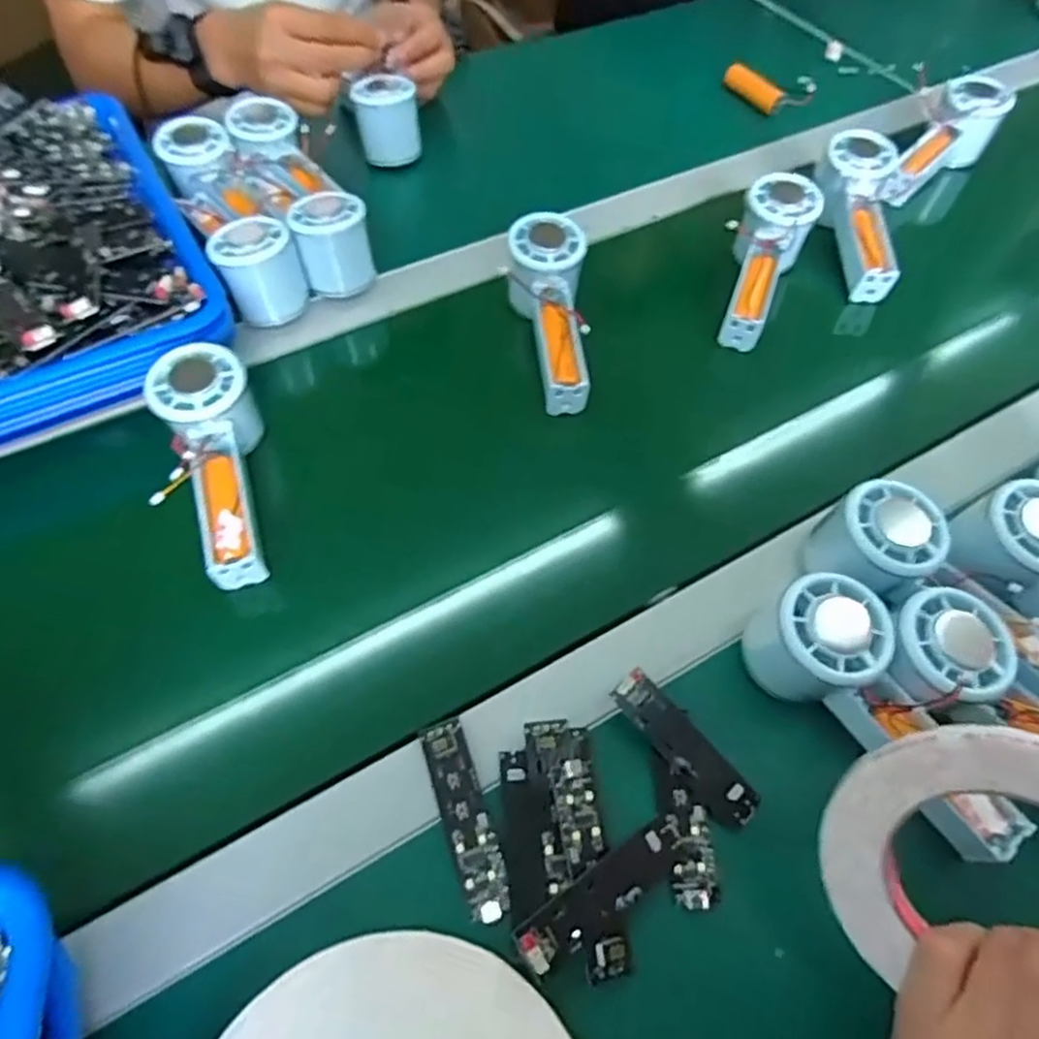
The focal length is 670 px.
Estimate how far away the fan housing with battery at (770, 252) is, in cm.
53.6
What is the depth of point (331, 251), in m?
0.496
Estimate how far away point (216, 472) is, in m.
0.394
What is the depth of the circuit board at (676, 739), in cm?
34.6
